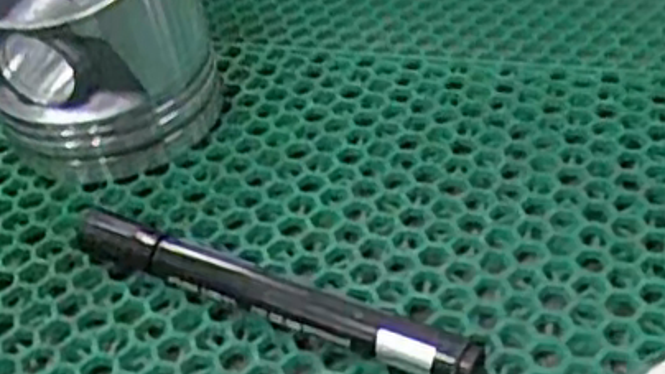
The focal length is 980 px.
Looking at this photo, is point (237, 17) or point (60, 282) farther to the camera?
point (237, 17)

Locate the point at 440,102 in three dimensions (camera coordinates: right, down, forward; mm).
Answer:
(44, -34, 394)

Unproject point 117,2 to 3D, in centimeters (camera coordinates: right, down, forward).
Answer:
(-7.6, -6.6, 35.1)

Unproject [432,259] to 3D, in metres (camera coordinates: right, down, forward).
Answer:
(0.034, 0.024, 0.329)

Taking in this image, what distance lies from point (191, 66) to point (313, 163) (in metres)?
0.07

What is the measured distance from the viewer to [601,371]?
11.32 inches

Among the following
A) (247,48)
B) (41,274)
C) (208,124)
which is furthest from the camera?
(247,48)

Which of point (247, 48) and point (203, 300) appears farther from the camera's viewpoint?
point (247, 48)

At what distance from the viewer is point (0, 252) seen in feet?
1.16

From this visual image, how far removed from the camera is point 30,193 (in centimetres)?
37.8

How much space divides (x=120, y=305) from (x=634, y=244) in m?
0.17

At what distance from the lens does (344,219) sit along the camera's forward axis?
348 mm

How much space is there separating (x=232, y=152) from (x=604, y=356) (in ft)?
0.54

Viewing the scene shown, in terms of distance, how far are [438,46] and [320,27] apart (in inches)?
2.28

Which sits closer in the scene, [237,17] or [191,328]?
[191,328]

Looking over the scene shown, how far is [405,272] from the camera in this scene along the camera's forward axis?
326mm

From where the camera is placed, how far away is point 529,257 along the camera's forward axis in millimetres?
326

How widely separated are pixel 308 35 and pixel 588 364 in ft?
0.71

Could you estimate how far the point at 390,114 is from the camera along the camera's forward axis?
0.39 m

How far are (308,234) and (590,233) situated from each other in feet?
0.32

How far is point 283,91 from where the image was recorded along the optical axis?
40.9 cm

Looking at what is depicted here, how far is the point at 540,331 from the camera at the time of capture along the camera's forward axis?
301 mm

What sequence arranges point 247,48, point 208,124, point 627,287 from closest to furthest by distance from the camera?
point 627,287, point 208,124, point 247,48
